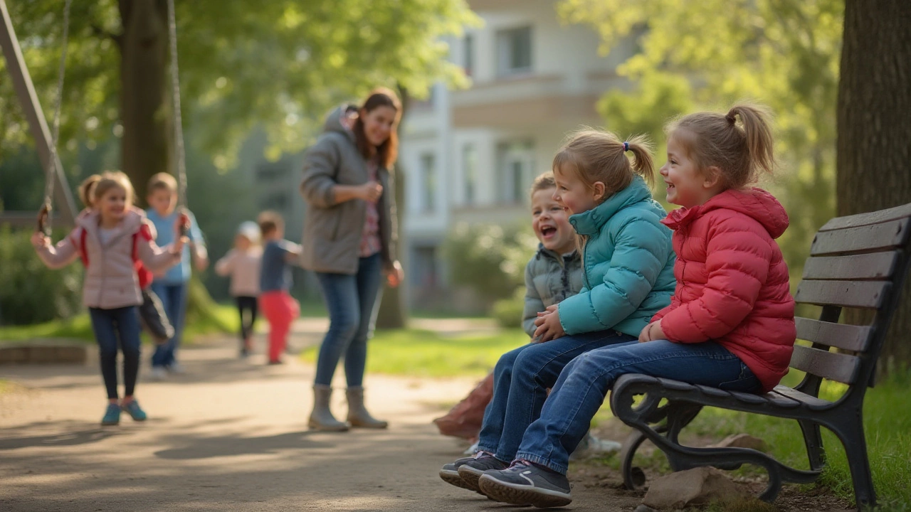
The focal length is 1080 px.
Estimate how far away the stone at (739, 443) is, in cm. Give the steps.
Opposite edges: (712, 444), (766, 449)
Physical span: about 27.3 cm
Span in pixels = sqrt((766 - 712)^2 + (449 - 444)^2) = 54 px
Depth = focal length * physical span / span in pixels = 1080 * 27.3 / 54 = 546.0 cm
